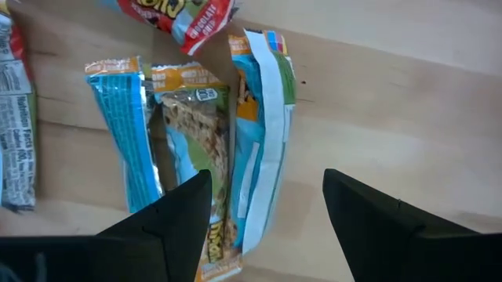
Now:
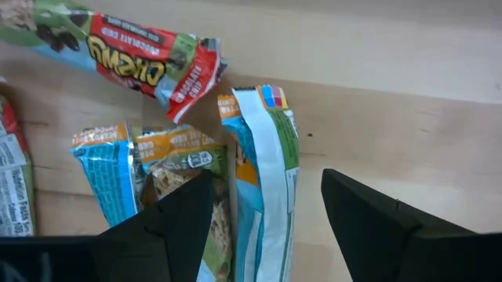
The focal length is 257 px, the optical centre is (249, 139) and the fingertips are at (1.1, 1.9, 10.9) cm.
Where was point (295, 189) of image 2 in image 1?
[290, 123]
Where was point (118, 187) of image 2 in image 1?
[130, 114]
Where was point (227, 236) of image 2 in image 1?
[226, 166]
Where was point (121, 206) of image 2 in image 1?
[133, 131]
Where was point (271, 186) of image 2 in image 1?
[271, 116]
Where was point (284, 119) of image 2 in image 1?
[285, 61]
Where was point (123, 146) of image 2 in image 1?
[135, 77]
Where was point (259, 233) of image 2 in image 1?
[256, 161]
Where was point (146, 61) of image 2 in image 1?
out of view
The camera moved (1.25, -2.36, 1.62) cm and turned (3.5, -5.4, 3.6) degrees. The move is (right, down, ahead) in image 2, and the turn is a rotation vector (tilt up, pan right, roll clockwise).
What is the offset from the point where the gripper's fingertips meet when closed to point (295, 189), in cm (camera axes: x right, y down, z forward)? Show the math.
In image 1: (290, 123)
Lens distortion: small
With the camera's turn undone = (290, 123) rotated by (-3.5, 5.4, -3.6) degrees = (315, 135)
Shift in y = 135 − 189 = -54 px
Pixels from centre = 135 − 139 = -4 px
Depth = (focal length × move down − pixels from centre × move ahead) ÷ shift = (257 × (-2.36) − (-4) × 1.62) ÷ (-54) = (-606.52 − (-6.48)) ÷ (-54) = -600.04 ÷ (-54) = 11.1 cm
Right of the camera = (x − centre x) × depth ÷ focal length = (295 − 249) × 11.1 ÷ 257 = 2.0 cm
Down from the camera = (y − centre y) × depth ÷ focal length = (189 − 139) × 11.1 ÷ 257 = 2.2 cm
From the fingertips = (right, down, depth) − fingertips = (2.0, 2.2, 11.1) − (1.1, 1.9, 10.9) = (0.9, 0.3, 0.2) cm
Between the fingers? yes
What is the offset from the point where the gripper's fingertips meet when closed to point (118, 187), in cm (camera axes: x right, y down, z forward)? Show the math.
In image 1: (130, 114)
Lens distortion: small
With the camera's turn undone = (130, 114) rotated by (-3.5, 5.4, -3.6) degrees = (158, 137)
Shift in y = 137 − 187 = -50 px
Pixels from centre = 137 − 139 = -2 px
Depth = (focal length × move down − pixels from centre × move ahead) ÷ shift = (257 × (-2.36) − (-2) × 1.62) ÷ (-50) = (-606.52 − (-3.24)) ÷ (-50) = -603.28 ÷ (-50) = 12.1 cm
Right of the camera = (x − centre x) × depth ÷ focal length = (118 − 249) × 12.1 ÷ 257 = -6.2 cm
Down from the camera = (y − centre y) × depth ÷ focal length = (187 − 139) × 12.1 ÷ 257 = 2.3 cm
From the fingertips = (right, down, depth) − fingertips = (-6.2, 2.3, 12.1) − (1.1, 1.9, 10.9) = (-7.3, 0.4, 1.2) cm
Between the fingers? no
